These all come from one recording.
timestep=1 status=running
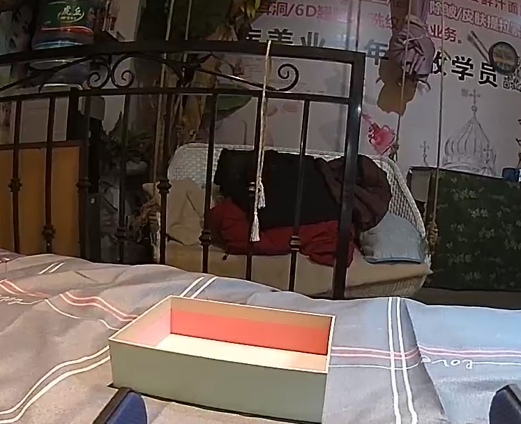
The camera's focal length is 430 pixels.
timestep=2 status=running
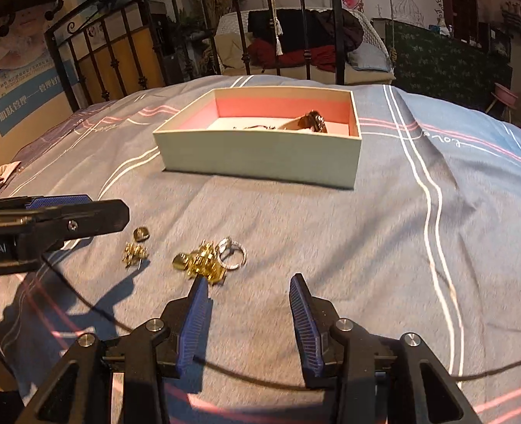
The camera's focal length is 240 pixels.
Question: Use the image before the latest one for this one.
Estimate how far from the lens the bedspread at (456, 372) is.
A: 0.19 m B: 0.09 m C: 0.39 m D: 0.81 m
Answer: C

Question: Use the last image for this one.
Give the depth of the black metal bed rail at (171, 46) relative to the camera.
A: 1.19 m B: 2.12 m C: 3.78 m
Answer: A

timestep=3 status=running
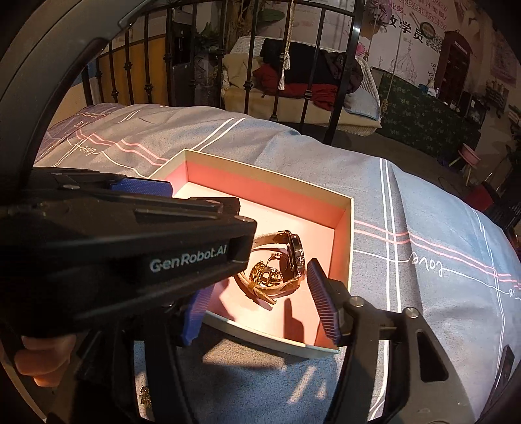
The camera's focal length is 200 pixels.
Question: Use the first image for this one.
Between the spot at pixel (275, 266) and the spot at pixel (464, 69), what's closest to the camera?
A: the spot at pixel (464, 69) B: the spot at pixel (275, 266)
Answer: B

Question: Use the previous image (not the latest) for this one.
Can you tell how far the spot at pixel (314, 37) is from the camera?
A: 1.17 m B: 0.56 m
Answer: A

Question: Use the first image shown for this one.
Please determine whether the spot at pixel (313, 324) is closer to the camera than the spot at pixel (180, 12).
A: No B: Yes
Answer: B

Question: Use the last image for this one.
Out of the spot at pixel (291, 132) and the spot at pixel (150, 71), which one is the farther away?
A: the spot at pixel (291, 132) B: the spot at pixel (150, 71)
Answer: B

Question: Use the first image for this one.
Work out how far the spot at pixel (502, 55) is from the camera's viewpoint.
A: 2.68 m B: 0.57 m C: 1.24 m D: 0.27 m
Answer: A

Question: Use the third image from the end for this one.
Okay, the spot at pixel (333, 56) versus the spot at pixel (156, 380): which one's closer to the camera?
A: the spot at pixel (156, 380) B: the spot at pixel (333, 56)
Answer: A

